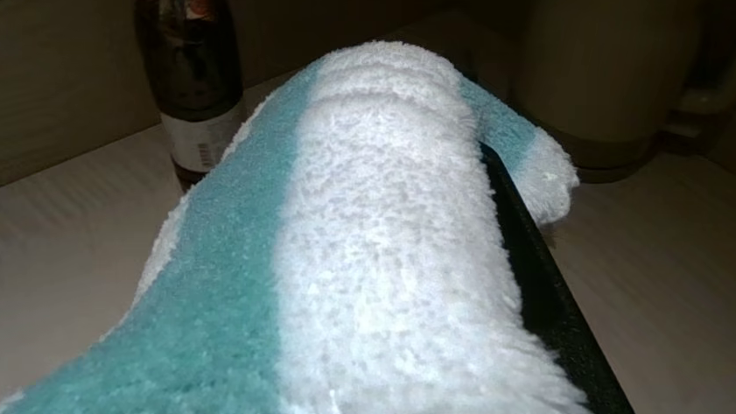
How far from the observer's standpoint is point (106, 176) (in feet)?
1.596

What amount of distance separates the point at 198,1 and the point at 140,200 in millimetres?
188

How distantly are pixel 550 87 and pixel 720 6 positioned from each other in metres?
0.151

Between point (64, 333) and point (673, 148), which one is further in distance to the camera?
point (673, 148)

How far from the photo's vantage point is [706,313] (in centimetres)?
41.3

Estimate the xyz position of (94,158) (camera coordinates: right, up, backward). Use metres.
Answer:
(-0.239, 0.043, -0.500)

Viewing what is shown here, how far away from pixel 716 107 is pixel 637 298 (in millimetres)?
185

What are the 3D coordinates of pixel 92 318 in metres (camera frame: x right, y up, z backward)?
(-0.189, -0.076, -0.397)

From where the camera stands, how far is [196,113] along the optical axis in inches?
15.61

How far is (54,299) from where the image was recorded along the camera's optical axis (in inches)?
15.97

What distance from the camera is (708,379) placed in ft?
1.243

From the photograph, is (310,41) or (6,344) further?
(310,41)

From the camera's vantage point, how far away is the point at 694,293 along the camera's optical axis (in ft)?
1.392

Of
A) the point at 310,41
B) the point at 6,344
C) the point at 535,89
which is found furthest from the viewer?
the point at 310,41

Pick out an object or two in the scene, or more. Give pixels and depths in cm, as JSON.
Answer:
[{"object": "dark brown bottle", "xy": [188, 41], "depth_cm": 35.9}]

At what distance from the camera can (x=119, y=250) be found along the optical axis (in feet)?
1.430

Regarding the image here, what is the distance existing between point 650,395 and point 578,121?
0.214m

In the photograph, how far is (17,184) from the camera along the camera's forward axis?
476 millimetres
